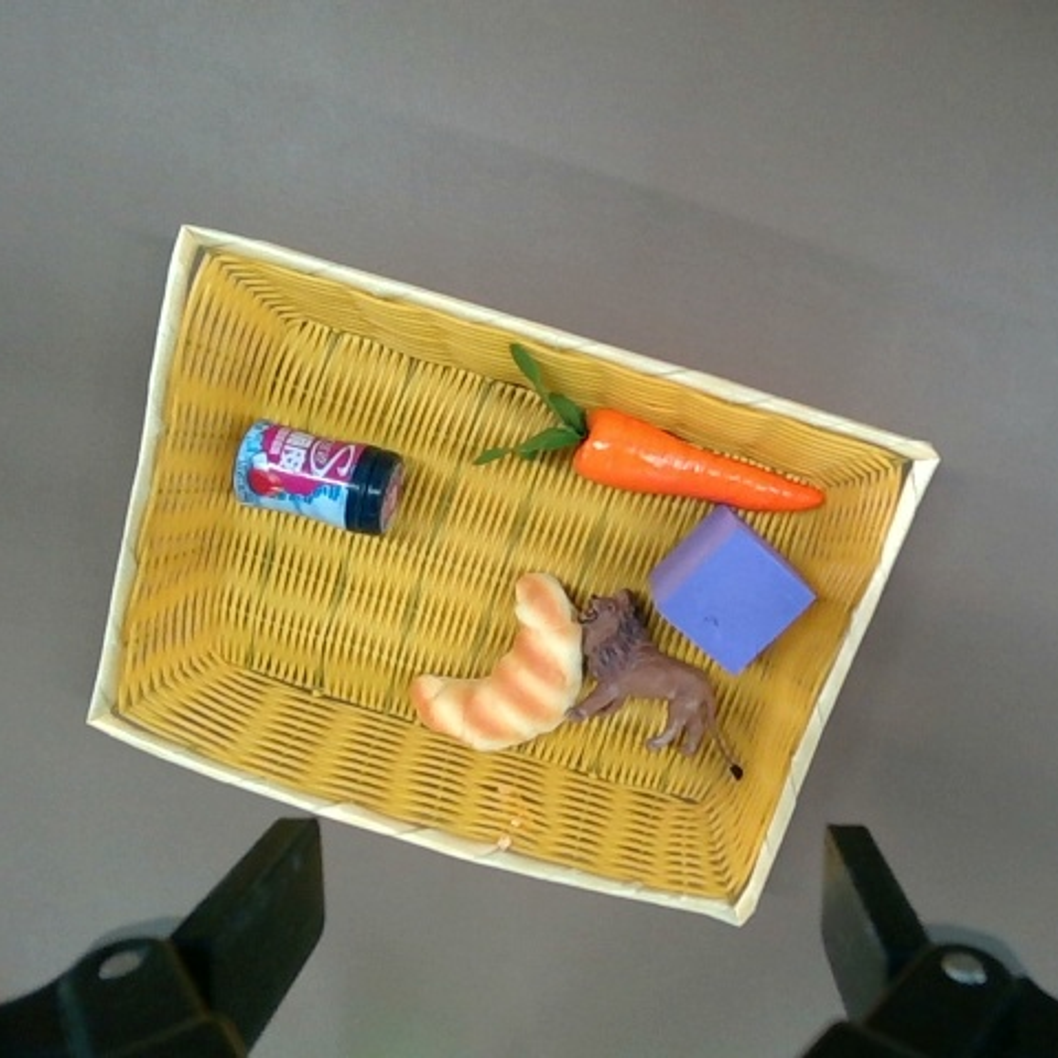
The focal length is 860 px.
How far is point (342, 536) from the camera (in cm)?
49.9
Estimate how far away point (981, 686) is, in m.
0.524
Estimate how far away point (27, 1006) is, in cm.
10.5
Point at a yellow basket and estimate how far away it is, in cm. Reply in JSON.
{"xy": [170, 554], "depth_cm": 46.7}
